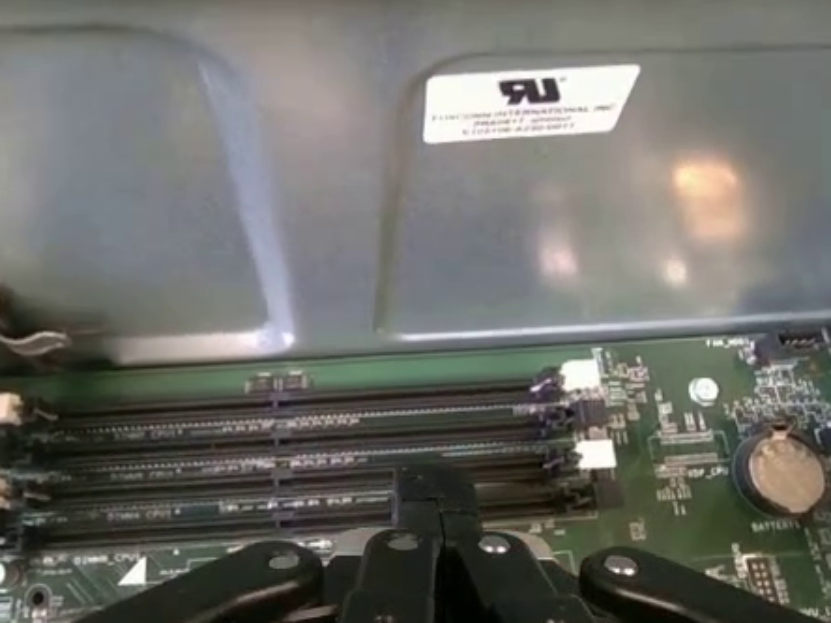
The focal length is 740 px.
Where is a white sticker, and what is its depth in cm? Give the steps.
Position in the image: (556, 100)
Edge pixels: (425, 110), (627, 96)
Size in pixels = sqrt((627 - 425)**2 + (110 - 96)**2) = 202 px
Actual size ~ 3.0 cm
Depth = focal length * actual size / size in pixels = 740 * 3.0 / 202 = 11.0 cm
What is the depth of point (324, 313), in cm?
17.8
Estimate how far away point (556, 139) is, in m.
0.117
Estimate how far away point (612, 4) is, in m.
0.090
